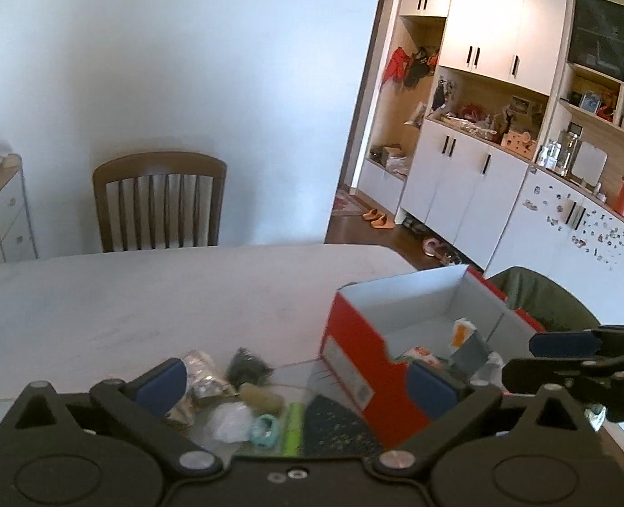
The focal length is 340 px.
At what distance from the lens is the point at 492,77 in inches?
72.43

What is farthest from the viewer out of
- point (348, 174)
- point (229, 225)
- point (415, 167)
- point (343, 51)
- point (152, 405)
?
point (348, 174)

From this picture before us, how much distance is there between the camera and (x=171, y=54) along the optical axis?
0.920 metres

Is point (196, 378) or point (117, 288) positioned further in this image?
point (117, 288)

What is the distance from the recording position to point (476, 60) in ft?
6.275

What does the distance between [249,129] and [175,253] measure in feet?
2.524

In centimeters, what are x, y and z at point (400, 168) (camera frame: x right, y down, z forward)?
(76.6, -74.1, 283.0)

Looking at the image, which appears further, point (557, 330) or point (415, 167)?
point (415, 167)

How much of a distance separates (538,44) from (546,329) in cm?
187.4

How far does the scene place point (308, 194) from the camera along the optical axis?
146.1 centimetres

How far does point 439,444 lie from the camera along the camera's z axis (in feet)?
0.205

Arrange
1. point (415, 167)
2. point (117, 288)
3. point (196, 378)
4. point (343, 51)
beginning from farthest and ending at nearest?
point (415, 167) > point (343, 51) > point (117, 288) > point (196, 378)

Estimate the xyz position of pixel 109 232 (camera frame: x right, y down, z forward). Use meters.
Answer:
(-0.677, -0.082, 0.999)

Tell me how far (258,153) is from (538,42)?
1898 millimetres

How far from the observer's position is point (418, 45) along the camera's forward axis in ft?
8.827

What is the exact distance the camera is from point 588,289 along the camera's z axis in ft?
4.655

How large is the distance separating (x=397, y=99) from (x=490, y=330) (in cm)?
294.6

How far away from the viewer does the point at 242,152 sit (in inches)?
48.59

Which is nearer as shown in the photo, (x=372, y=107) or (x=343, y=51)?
(x=343, y=51)

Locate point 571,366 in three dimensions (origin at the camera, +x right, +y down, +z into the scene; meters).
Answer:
(0.131, 0.053, 0.126)

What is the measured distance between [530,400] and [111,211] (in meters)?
1.204

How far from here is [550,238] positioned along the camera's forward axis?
5.383 ft

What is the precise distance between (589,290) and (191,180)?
2.025 meters
